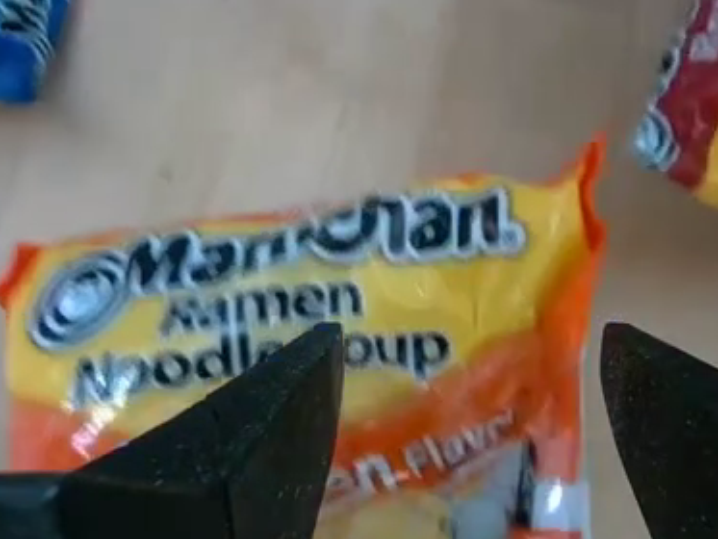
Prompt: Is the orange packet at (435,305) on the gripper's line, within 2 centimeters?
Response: Yes

